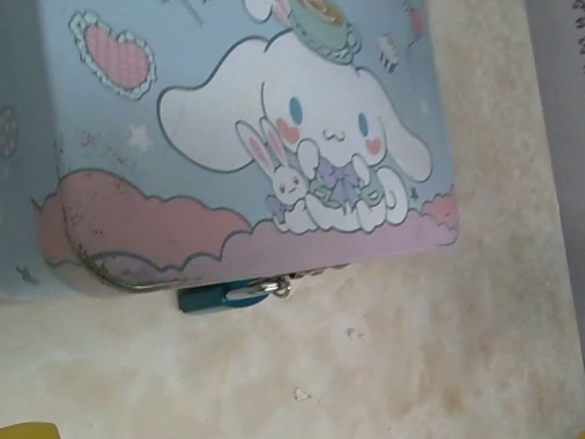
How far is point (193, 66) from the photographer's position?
5.19 inches

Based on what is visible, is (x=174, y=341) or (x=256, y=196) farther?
(x=174, y=341)

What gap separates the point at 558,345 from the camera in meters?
0.54

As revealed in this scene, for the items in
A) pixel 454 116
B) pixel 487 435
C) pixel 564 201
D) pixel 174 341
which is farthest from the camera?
pixel 564 201

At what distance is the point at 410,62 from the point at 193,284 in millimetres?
143

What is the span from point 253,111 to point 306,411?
6.12 inches

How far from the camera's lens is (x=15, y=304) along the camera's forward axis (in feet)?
0.53

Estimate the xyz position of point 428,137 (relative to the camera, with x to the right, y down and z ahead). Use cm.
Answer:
(5.7, -3.4, 22.1)

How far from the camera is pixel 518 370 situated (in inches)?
17.44

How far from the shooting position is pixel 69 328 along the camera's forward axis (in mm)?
172

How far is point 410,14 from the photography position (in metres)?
0.23

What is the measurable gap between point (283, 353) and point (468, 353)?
19.4cm

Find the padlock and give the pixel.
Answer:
(220, 293)

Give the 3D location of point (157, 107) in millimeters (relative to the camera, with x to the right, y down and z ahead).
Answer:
(-30, -25, 122)

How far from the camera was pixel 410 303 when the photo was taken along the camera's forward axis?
1.083ft

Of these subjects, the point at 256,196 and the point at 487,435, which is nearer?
the point at 256,196

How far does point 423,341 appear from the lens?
0.33 metres
